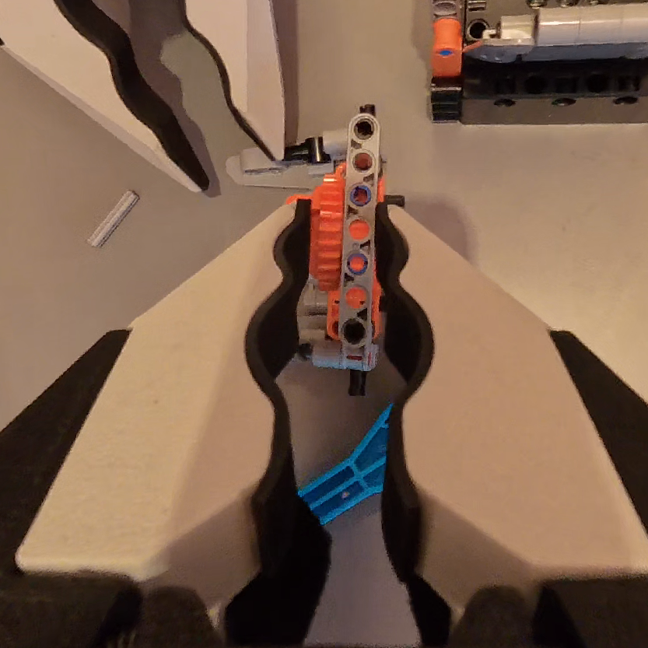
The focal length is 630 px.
**Question:** The surface at column 559, row 434 and the surface at column 58, row 636: distance?
Options: 5.1 inches | 1.5 inches | 2.3 inches | 3.4 inches
**Answer:** 2.3 inches

**Question:** is the surface at column 357, row 196 closer than 3 inches to the camera
Options: No | Yes
**Answer:** No

**Question:** Estimate how far from the lens the surface at column 58, row 235 is.
Options: 4.1 inches | 8.8 inches
**Answer:** 8.8 inches

**Question:** How far off is the surface at column 58, row 636 from whoever took this picture?
Options: 2.4 inches | 5.1 inches
**Answer:** 2.4 inches

**Question:** Tell me the distance from the viewpoint to the surface at column 64, row 614.
Options: 1.7 inches | 3.6 inches | 2.5 inches | 1.1 inches
**Answer:** 2.5 inches

**Question:** So how far away from us is the surface at column 389, row 182 in this picture?
Options: 16.3 inches | 7.8 inches
**Answer:** 7.8 inches

